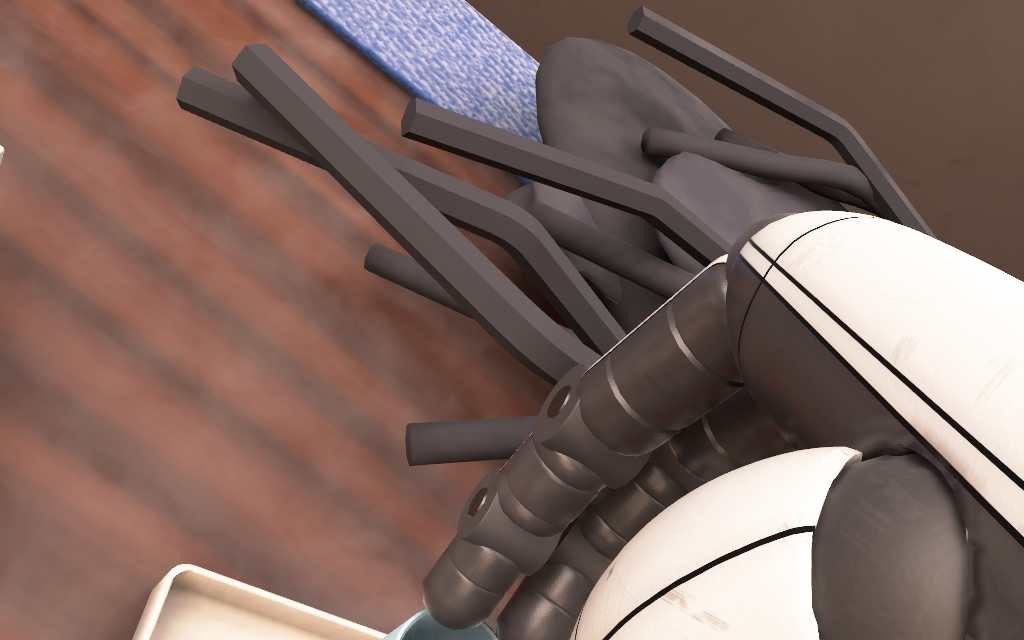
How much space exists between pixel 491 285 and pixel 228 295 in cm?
21.4

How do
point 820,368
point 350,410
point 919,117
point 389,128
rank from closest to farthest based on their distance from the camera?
1. point 820,368
2. point 350,410
3. point 389,128
4. point 919,117

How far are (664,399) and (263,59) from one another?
18.8cm

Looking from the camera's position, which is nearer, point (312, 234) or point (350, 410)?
point (350, 410)

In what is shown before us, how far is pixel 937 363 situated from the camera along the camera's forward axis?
0.10 meters

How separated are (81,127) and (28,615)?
9.12 inches

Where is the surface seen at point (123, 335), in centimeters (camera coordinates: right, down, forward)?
(-16.9, 0.7, 39.1)

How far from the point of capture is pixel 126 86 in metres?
0.46

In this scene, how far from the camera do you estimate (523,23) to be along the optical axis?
1.65 m

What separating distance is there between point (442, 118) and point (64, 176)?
7.49 inches

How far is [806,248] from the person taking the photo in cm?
14.4

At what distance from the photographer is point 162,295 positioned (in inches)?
16.20

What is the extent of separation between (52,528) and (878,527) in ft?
1.06

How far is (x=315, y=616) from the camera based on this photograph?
0.35m

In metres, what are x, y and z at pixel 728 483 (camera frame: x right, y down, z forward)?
(0.027, 0.020, 0.112)

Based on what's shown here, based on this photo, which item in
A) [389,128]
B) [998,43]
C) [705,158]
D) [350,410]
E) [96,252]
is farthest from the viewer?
[998,43]

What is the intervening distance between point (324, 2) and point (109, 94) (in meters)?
0.17

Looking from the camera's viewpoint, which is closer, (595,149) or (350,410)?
(350,410)

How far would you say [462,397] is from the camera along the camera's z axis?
18.97 inches

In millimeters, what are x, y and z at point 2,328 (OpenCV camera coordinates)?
(-205, 3, 363)

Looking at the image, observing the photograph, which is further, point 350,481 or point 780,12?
point 780,12

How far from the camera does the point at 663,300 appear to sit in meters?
0.48

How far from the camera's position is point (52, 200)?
15.94 inches
